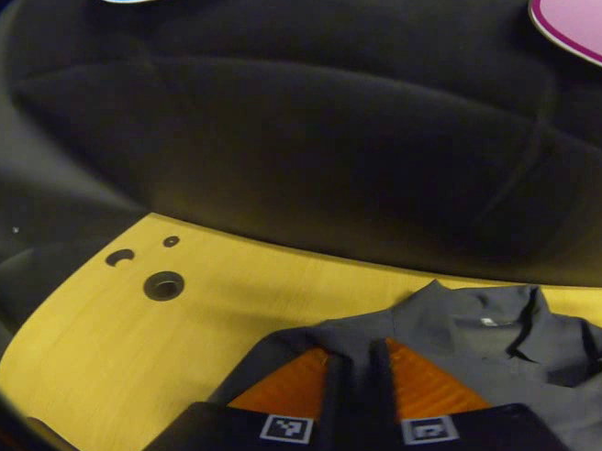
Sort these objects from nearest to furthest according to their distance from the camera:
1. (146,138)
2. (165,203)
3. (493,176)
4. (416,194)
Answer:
(493,176)
(416,194)
(146,138)
(165,203)

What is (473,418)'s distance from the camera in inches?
2.26

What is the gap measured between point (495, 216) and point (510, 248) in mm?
61

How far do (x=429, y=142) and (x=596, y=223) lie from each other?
206 mm

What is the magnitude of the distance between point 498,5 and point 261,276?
1.160 ft

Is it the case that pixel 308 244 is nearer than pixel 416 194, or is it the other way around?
pixel 416 194

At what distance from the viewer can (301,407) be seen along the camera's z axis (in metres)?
0.082

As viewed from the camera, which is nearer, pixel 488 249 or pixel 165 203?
pixel 488 249

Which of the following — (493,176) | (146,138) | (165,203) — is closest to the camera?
(493,176)

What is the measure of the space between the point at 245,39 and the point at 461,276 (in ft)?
1.153

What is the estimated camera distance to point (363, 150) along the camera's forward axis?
0.698 ft

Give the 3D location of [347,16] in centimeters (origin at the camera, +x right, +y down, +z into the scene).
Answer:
(2.1, -14.9, 14.0)

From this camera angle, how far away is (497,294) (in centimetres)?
26.2

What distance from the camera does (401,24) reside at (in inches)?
5.25

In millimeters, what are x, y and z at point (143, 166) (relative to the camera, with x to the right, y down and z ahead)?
(-192, -75, 310)

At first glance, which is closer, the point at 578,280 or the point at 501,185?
the point at 501,185

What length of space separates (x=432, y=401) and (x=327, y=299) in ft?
0.743

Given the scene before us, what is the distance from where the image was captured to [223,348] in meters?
0.238

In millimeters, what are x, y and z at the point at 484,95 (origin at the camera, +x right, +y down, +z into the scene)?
(117, -99, 148)

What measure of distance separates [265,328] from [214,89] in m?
0.242

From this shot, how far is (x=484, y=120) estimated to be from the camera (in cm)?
16.1

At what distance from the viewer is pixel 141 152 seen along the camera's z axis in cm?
29.2

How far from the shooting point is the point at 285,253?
361 millimetres
